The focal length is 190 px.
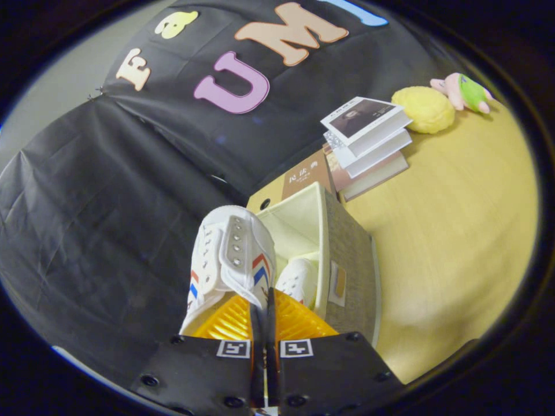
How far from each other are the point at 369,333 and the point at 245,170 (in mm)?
1005

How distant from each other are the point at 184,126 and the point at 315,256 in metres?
1.010

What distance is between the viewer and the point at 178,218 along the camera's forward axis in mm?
788

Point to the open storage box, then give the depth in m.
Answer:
(348, 260), 0.184 m

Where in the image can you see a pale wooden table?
[458, 242]

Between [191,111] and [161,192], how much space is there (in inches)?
20.61

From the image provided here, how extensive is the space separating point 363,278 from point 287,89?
86.5 centimetres

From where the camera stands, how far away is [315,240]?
0.319 meters

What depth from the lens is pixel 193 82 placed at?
0.698 metres

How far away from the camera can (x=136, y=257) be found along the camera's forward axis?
1.878ft

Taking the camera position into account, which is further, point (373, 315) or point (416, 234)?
point (416, 234)

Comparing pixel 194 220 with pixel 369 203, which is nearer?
pixel 369 203

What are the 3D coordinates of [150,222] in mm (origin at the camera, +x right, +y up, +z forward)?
(-546, -68, 683)

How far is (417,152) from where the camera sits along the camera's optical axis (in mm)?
333

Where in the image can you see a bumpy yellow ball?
(423, 108)

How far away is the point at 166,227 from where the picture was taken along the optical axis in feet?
2.385

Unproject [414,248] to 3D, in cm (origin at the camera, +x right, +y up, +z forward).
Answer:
(21.5, -6.8, 23.4)

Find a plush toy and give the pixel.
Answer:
[463,91]

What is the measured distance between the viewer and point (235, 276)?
0.111m

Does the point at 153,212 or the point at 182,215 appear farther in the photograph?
the point at 182,215

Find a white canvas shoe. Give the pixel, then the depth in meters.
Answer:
(229, 260), 0.119 meters

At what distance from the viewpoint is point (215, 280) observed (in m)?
0.109
